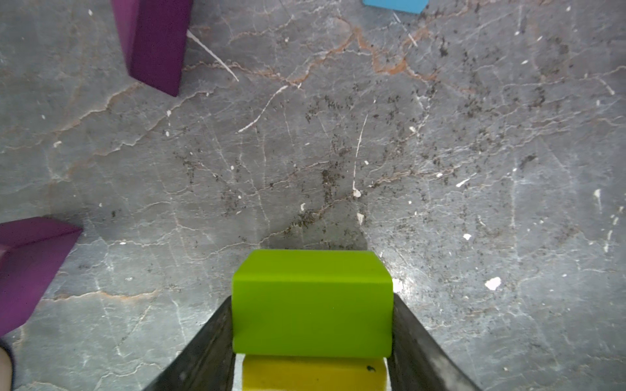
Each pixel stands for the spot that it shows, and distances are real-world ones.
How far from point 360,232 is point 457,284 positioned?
0.057 m

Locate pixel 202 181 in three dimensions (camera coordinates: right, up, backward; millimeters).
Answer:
(-56, 3, -112)

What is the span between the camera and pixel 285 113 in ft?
0.357

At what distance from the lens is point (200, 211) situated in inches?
4.47

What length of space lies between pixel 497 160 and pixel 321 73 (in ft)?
0.314

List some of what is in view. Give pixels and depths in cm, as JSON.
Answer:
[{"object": "green brick", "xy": [311, 314], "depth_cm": 7.9}]

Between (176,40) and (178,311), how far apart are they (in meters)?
0.128

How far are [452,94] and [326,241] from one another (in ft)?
0.302

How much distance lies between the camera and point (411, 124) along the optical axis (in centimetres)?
10.8

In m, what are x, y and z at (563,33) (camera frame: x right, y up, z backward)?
(0.120, 0.068, -0.103)

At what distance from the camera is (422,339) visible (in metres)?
0.073

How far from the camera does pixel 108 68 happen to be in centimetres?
11.0

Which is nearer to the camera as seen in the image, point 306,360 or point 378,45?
point 306,360

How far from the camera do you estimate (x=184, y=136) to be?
0.364 feet

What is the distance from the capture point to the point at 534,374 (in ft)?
0.378

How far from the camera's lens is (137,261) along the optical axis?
0.117 meters

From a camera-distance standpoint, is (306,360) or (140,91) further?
(140,91)
